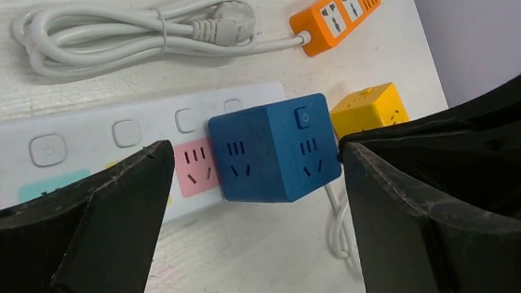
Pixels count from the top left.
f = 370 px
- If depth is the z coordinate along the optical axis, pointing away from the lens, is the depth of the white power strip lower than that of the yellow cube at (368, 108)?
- yes
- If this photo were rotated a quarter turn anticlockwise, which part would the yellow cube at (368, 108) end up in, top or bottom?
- top
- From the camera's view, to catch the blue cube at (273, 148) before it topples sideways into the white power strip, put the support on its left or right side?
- left
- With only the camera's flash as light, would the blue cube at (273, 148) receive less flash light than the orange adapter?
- no
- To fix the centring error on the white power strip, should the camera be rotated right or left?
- left
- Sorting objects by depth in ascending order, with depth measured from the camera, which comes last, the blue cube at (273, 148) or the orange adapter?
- the orange adapter
